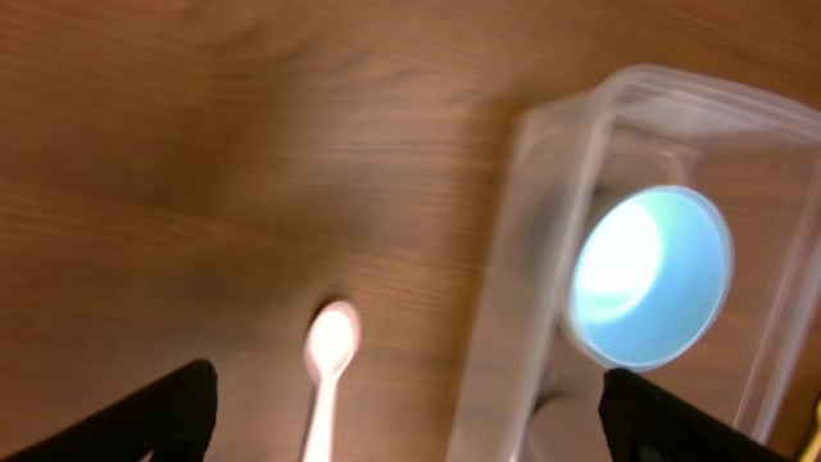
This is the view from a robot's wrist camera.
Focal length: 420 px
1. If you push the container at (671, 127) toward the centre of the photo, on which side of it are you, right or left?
right
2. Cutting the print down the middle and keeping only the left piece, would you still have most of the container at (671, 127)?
no
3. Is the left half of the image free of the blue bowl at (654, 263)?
yes
